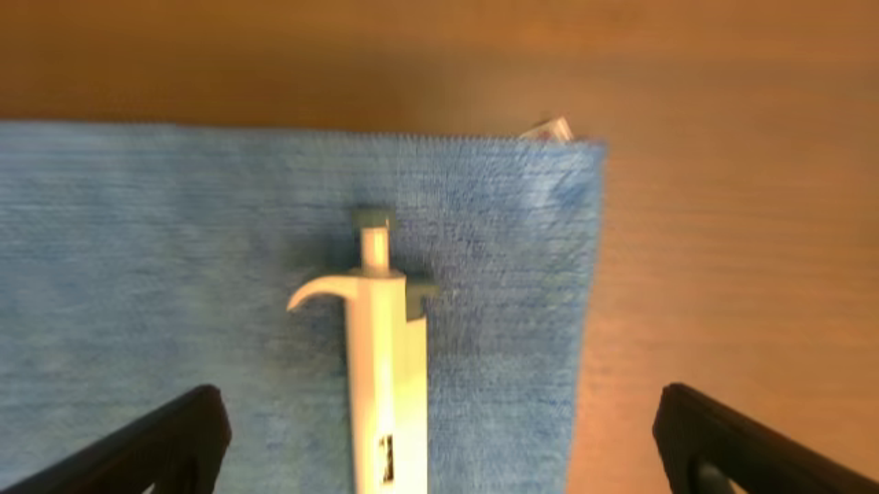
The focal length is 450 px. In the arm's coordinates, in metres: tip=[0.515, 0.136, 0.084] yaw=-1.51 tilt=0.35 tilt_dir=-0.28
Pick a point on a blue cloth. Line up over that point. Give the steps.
Blue cloth: pixel (164, 247)
Spot straight below the gripper: (419, 316)
Gap right in the image ≈ -0.100 m
Gap up in the image ≈ 0.025 m
Image right, in the arm's axes = (cos(yaw), sin(yaw)) = (cos(-1.51), sin(-1.51)) = (0.061, -0.998)
Image up, in the arm's axes = (-sin(yaw), cos(yaw)) = (0.998, 0.061)
Move = gap right × image right + gap up × image up = -0.100 × (0.061, -0.998) + 0.025 × (0.998, 0.061) = (0.019, 0.101) m
Goal = tip + move = (0.515, 0.136) + (0.019, 0.101) = (0.534, 0.237) m
Distance to move = √(0.019² + 0.101²) = 0.103 m
Lined up already (within 0.02 m)? 0.103 ≥ 0.02, so no
